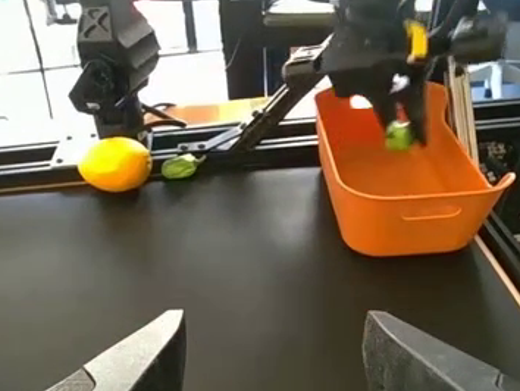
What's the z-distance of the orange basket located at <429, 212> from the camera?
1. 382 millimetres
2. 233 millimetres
1. 382 millimetres
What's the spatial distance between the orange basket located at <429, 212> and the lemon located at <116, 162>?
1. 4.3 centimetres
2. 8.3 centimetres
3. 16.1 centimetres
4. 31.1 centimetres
4. 31.1 centimetres
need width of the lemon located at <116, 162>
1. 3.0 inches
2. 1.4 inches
1. 3.0 inches
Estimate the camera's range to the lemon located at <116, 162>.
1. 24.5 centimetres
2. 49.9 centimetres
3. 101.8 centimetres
2. 49.9 centimetres
